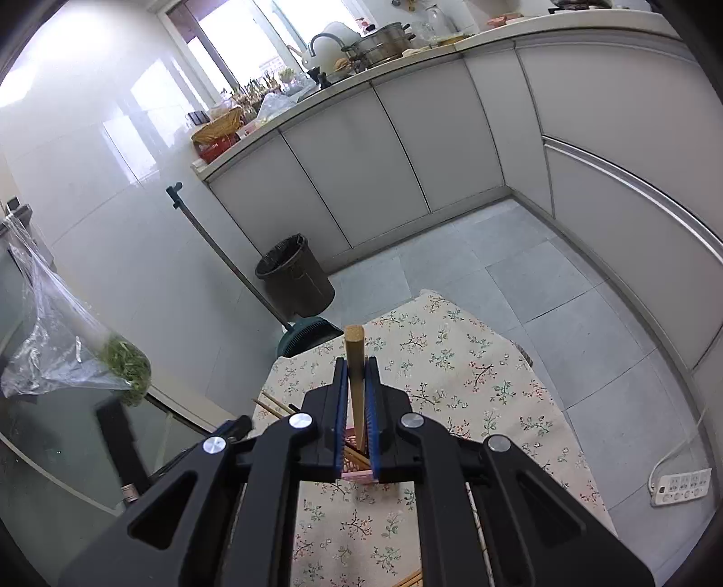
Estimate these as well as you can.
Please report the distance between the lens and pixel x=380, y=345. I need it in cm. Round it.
57 centimeters

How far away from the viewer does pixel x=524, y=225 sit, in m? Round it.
0.99 meters

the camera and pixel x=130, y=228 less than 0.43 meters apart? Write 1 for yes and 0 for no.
0

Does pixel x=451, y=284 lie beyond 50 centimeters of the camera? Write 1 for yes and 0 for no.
1

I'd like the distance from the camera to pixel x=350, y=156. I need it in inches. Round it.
40 inches

